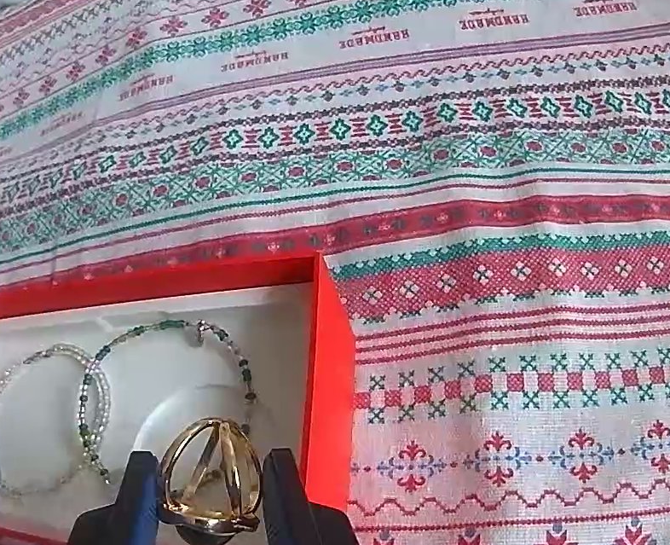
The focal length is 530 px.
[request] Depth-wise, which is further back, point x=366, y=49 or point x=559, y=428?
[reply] That's point x=366, y=49.
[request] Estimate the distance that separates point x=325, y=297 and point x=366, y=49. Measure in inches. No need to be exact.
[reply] It comes to 7 inches.
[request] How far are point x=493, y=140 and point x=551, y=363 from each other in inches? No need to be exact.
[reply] That's roughly 4 inches.
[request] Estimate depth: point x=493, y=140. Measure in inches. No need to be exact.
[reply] Roughly 9 inches from the viewpoint.
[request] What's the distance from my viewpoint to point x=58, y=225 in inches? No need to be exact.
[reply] That's 10 inches.
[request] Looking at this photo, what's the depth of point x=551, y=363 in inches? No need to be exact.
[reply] It's roughly 7 inches from the lens.
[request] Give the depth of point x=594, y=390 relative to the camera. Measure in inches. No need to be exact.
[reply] Its depth is about 6 inches.
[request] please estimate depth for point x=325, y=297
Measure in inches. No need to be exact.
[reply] About 6 inches.
